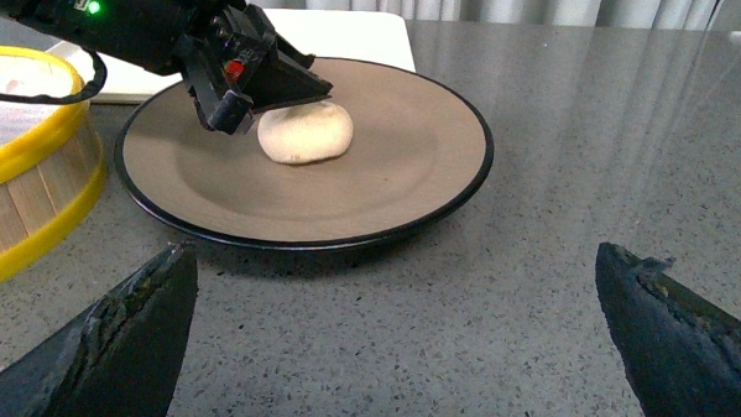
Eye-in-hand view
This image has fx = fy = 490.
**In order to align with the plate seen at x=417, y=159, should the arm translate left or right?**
right

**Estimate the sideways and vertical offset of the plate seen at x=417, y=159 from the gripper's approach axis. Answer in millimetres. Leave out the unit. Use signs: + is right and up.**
[37, -93]

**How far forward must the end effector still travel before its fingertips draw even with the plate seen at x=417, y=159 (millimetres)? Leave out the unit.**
189

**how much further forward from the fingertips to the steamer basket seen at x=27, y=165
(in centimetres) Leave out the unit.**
13.4

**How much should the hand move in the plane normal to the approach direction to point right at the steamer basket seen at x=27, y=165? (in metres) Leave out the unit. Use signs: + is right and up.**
[-0.170, -0.063]

